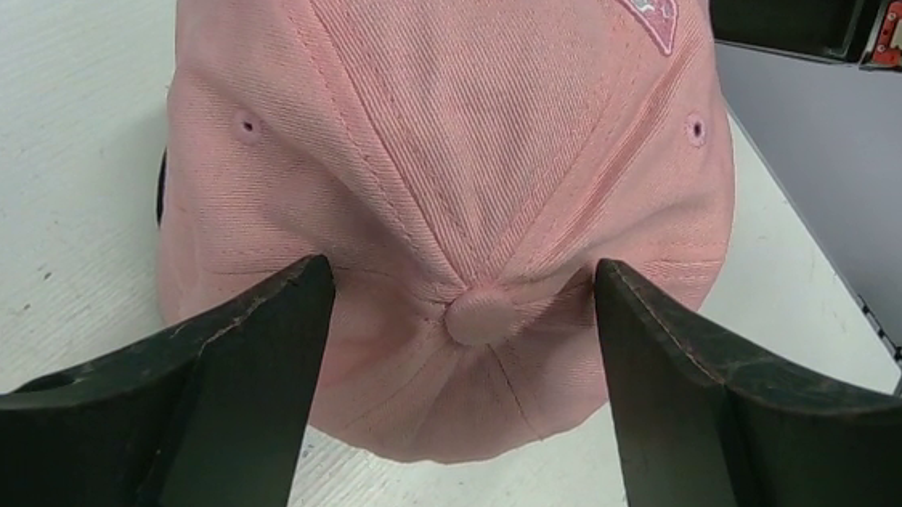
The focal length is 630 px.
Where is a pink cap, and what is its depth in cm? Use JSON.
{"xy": [448, 90], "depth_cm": 12.7}
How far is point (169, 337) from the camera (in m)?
0.095
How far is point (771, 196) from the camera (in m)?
0.538
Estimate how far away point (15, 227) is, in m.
0.282
